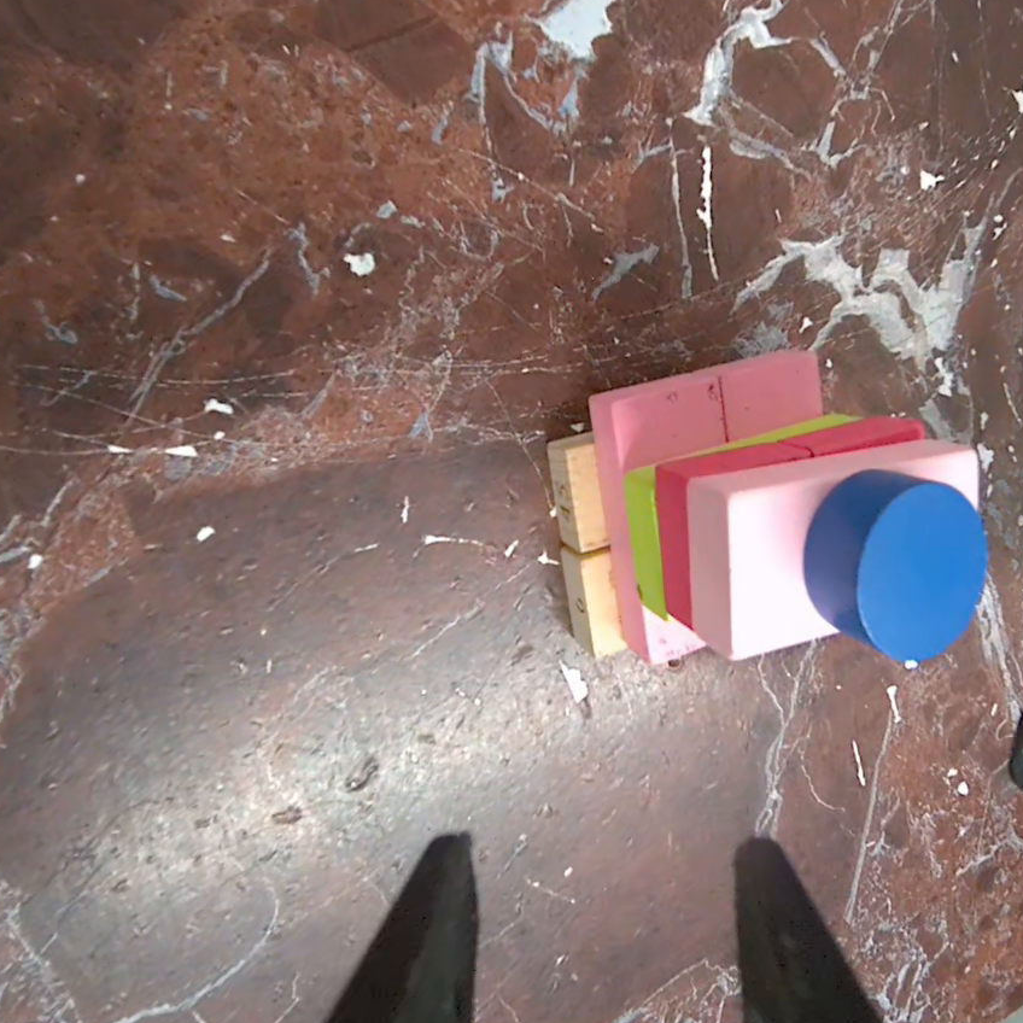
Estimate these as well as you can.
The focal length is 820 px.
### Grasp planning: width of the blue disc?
~33 mm.

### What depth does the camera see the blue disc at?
~142 mm.

